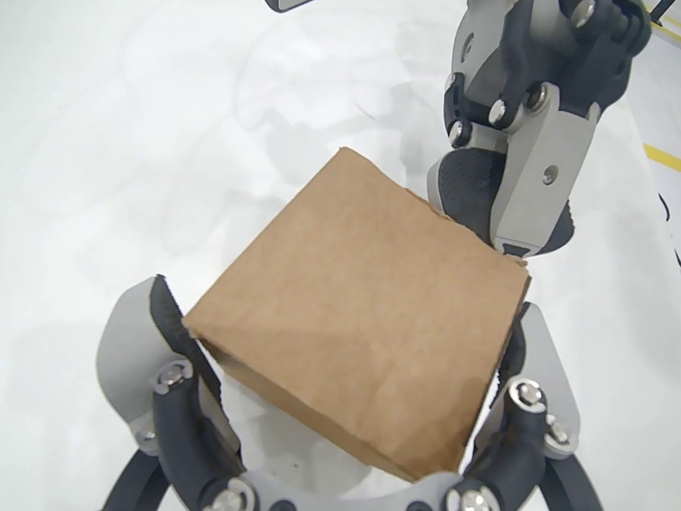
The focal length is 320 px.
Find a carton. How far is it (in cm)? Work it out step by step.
Pixel: (361, 325)
Endpoints: (256, 238), (484, 393)
Span in pixels = sqrt((484 - 256)^2 + (393 - 238)^2) = 276 px
Real span: about 8.1 cm
Depth = focal length * real span / span in pixels = 320 * 8.1 / 276 = 9.4 cm
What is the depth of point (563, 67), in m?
0.094
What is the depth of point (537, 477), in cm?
6.6
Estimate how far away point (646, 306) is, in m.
0.236
